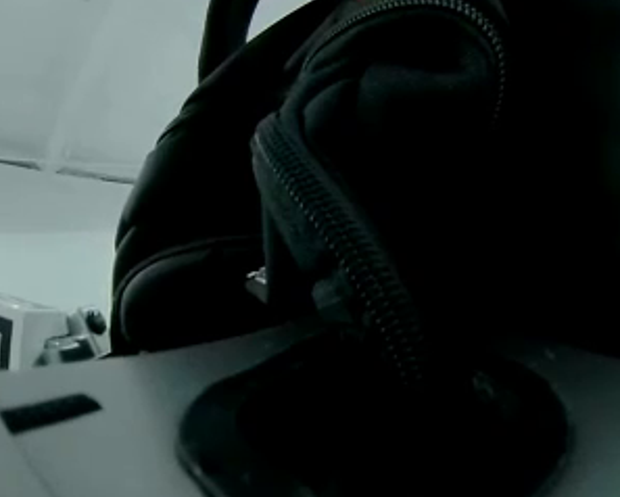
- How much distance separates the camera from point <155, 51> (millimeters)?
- Roughly 2436 mm.
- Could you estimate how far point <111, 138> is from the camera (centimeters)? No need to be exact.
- Roughly 359 cm.
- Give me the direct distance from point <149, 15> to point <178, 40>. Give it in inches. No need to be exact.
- Roughly 15 in.
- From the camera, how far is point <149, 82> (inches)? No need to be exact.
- Roughly 111 in.
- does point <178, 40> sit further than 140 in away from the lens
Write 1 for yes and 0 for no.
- 0
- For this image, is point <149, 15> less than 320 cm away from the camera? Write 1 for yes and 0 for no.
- 1
